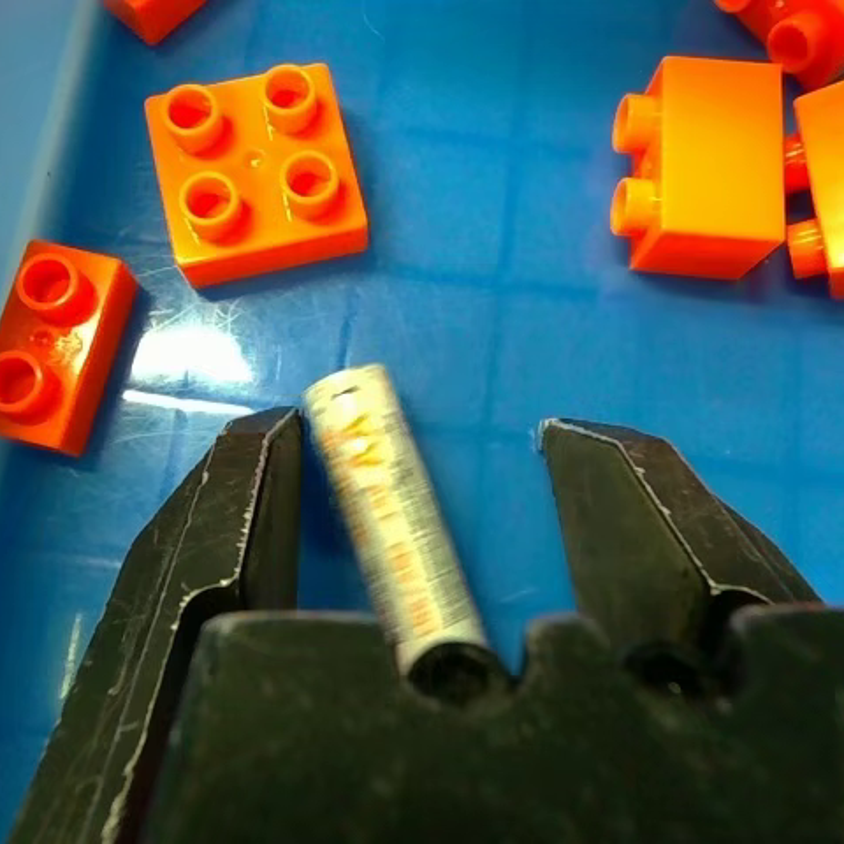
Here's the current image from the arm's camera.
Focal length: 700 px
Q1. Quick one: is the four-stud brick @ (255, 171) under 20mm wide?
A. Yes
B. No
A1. B.

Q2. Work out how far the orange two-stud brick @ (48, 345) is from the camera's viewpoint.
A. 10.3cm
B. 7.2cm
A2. A.

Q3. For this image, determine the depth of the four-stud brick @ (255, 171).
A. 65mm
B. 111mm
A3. B.

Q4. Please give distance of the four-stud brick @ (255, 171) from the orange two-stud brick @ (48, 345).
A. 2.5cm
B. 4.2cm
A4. B.

